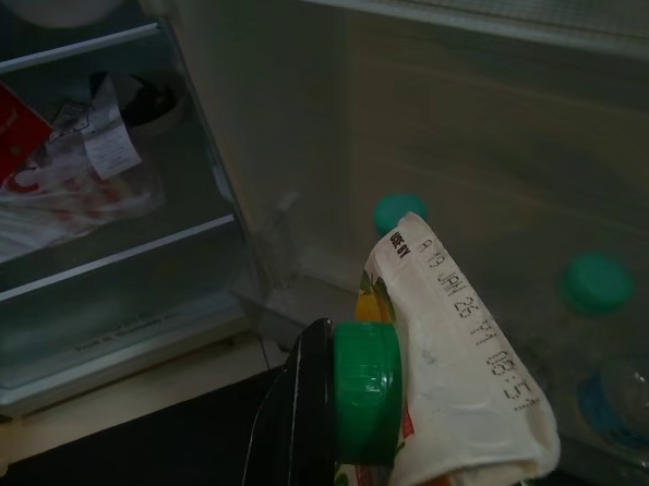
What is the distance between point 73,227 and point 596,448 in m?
0.587

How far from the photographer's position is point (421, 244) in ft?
0.285

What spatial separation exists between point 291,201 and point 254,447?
0.328 meters

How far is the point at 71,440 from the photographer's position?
75.7 cm

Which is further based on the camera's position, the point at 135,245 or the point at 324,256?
the point at 135,245

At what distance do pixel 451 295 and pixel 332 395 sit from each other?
2.6 cm

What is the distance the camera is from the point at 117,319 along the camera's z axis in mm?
718

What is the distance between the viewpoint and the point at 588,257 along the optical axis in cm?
22.5

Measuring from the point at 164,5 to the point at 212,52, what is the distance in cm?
3.8

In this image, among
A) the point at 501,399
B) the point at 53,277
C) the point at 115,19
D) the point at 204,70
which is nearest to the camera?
the point at 501,399

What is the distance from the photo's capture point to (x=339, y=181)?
351 millimetres

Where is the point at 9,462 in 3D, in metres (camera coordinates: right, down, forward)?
(-0.537, 0.374, 0.752)

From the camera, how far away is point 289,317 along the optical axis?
0.449m

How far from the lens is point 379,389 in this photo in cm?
7.4

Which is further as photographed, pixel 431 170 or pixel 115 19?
pixel 115 19

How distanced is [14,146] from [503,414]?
0.601 meters

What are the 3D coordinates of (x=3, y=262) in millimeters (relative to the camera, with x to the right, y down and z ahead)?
(-394, 23, 538)

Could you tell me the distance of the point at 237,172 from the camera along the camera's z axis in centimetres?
38.3

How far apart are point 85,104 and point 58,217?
0.159 metres

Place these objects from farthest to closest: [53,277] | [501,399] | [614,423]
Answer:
[53,277] → [614,423] → [501,399]

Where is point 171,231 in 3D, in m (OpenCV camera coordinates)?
(-0.200, -0.015, 0.575)

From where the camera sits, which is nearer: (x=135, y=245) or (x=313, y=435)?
(x=313, y=435)

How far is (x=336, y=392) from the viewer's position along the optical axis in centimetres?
7.4
